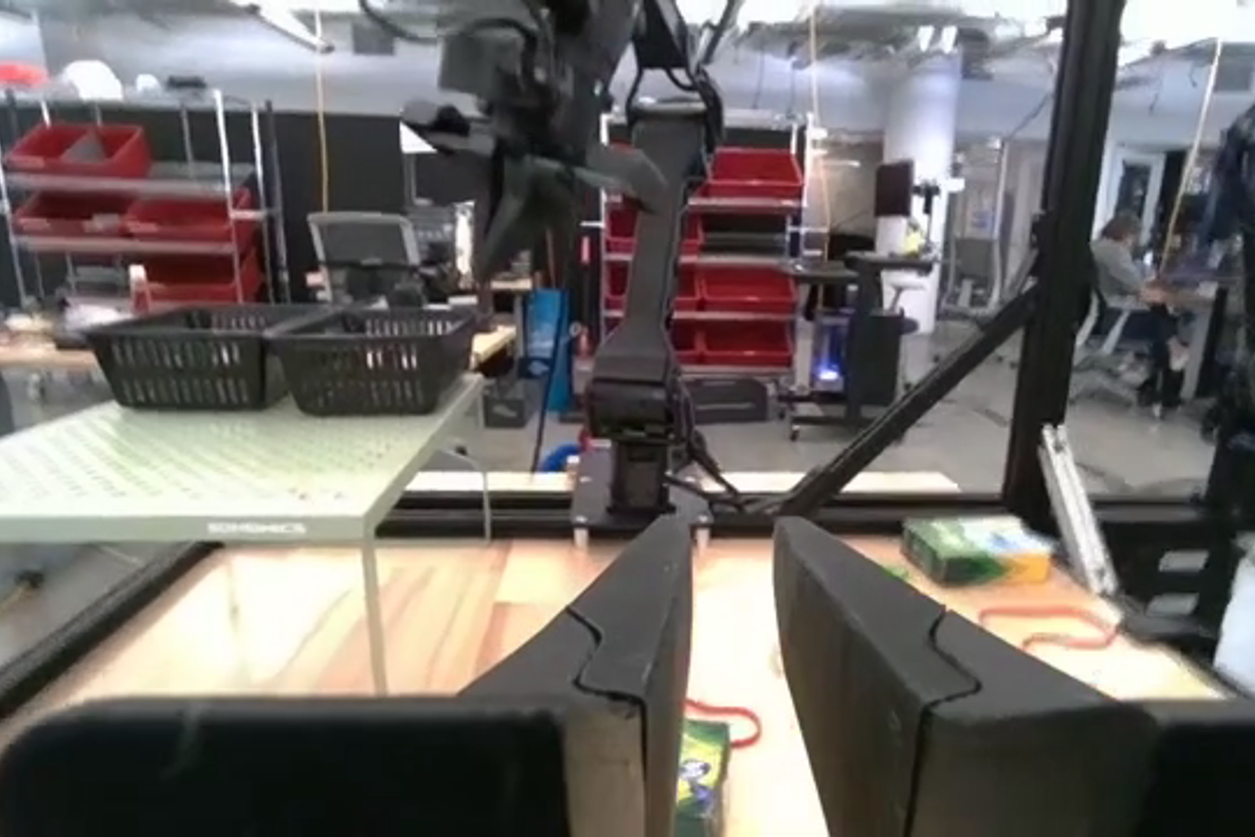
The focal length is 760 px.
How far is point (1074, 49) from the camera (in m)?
0.606
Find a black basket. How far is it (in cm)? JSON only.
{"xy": [373, 361], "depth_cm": 46.4}
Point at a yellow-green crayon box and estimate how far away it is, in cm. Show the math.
Position in the image: (967, 549)
Edge pixels: (905, 554), (1056, 547)
Size in the image = √((1056 − 905)² + (554 − 547)²) = 151 px
True size ≈ 12.1 cm
Distance from the camera = focal length × true size ÷ size in the image = 760 × 12.1 ÷ 151 = 60.9 cm
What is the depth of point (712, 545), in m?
0.669
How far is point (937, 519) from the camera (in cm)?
70.1
